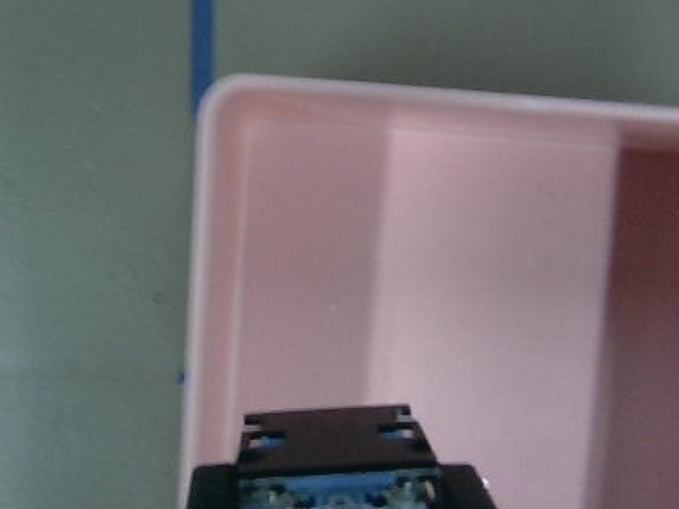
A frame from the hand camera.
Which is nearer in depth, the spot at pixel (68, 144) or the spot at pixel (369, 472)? the spot at pixel (369, 472)
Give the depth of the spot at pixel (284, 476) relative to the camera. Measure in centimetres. 14 cm
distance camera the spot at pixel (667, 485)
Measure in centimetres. 38 cm
